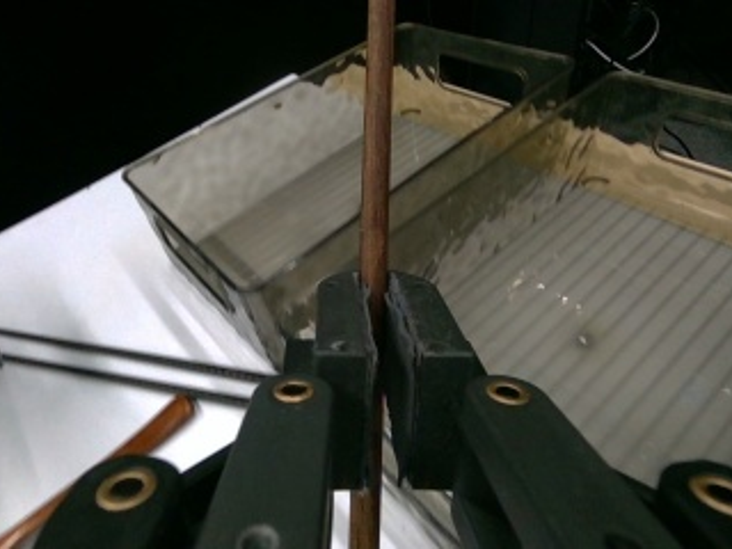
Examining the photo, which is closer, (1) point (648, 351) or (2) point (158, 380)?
(1) point (648, 351)

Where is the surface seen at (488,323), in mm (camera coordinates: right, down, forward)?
(67, 27, 284)

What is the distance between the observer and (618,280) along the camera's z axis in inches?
11.55

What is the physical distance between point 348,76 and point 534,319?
0.780 feet

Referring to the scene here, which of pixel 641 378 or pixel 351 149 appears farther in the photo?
pixel 351 149

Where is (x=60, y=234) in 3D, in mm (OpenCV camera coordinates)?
(-260, -34, 399)

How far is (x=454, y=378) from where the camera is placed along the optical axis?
74 millimetres

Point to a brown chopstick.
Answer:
[374, 149]

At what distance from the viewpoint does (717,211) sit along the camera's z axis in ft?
1.003

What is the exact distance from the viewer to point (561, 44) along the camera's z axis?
1.150 m

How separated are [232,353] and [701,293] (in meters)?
0.262

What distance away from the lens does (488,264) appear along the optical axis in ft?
1.037

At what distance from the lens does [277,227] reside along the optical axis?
1.194ft

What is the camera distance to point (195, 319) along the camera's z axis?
1.037 feet

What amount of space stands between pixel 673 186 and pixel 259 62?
2.259ft

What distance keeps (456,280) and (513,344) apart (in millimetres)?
52

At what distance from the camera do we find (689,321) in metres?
0.270

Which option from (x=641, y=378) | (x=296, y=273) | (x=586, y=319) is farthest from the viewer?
(x=586, y=319)
